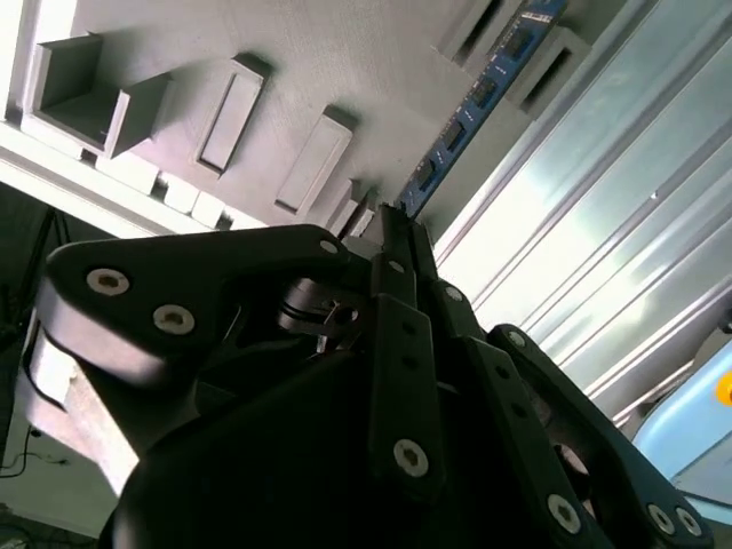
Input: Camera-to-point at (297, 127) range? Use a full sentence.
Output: Seen from the camera, the point at (297, 127) lies at a depth of 22.6 centimetres.
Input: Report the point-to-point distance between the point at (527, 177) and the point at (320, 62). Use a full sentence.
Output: The point at (527, 177) and the point at (320, 62) are 12.2 centimetres apart.
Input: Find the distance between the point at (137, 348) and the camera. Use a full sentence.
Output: Seen from the camera, the point at (137, 348) lies at a depth of 6.8 centimetres.
